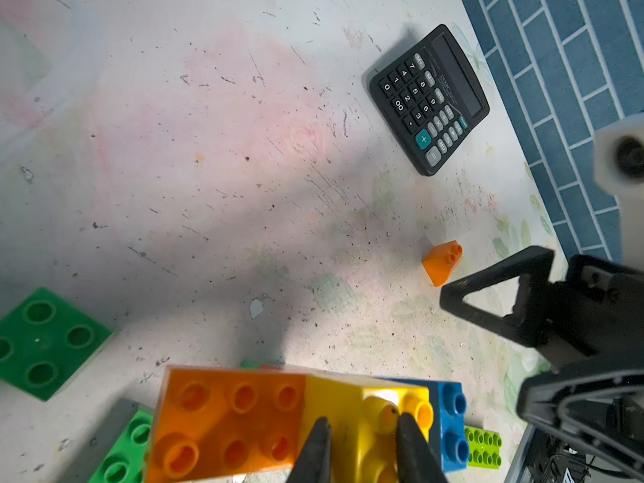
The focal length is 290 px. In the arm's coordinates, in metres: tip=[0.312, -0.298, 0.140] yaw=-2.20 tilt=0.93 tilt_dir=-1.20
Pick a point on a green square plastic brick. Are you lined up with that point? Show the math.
Green square plastic brick: pixel (39, 345)
Spot straight below the gripper: (363, 419)
Offset right in the picture: about -0.095 m
Offset up in the picture: about 0.022 m
Picture right, in the arm's axes = (cos(yaw), sin(yaw)) = (cos(-2.20), sin(-2.20)) = (-0.589, -0.808)
Picture up, in the arm's axes = (-sin(yaw), cos(yaw)) = (0.808, -0.589)
Move = offset right * picture right + offset up * picture up = -0.095 * (-0.589, -0.808) + 0.022 * (0.808, -0.589) = (0.074, 0.064) m
Target = tip + move = (0.312, -0.298) + (0.074, 0.064) = (0.386, -0.234) m
Length of the move = sqrt(0.074^2 + 0.064^2) = 0.098 m
Lined up (within 0.02 m)? 0.098 >= 0.02, so no
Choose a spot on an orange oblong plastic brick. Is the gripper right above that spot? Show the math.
Orange oblong plastic brick: pixel (441, 261)
Spot straight below the gripper: (363, 419)
Offset right in the picture: about 0.178 m
Offset up in the picture: about 0.096 m
Picture right, in the arm's axes = (cos(yaw), sin(yaw)) = (cos(-2.20), sin(-2.20)) = (-0.589, -0.808)
Picture up, in the arm's axes = (-sin(yaw), cos(yaw)) = (0.808, -0.589)
Move = offset right * picture right + offset up * picture up = 0.178 * (-0.589, -0.808) + 0.096 * (0.808, -0.589) = (-0.027, -0.200) m
Target = tip + move = (0.312, -0.298) + (-0.027, -0.200) = (0.285, -0.498) m
Length of the move = sqrt((-0.027)^2 + (-0.200)^2) = 0.202 m
Lined up (within 0.02 m)? 0.202 >= 0.02, so no
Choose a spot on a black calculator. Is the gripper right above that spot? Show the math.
Black calculator: pixel (427, 92)
Spot straight below the gripper: (363, 419)
Offset right in the picture: about 0.166 m
Offset up in the picture: about 0.284 m
Picture right, in the arm's axes = (cos(yaw), sin(yaw)) = (cos(-2.20), sin(-2.20)) = (-0.589, -0.808)
Picture up, in the arm's axes = (-sin(yaw), cos(yaw)) = (0.808, -0.589)
Move = offset right * picture right + offset up * picture up = 0.166 * (-0.589, -0.808) + 0.284 * (0.808, -0.589) = (0.132, -0.301) m
Target = tip + move = (0.312, -0.298) + (0.132, -0.301) = (0.444, -0.599) m
Length of the move = sqrt(0.132^2 + (-0.301)^2) = 0.329 m
Lined up (within 0.02 m)? 0.329 >= 0.02, so no
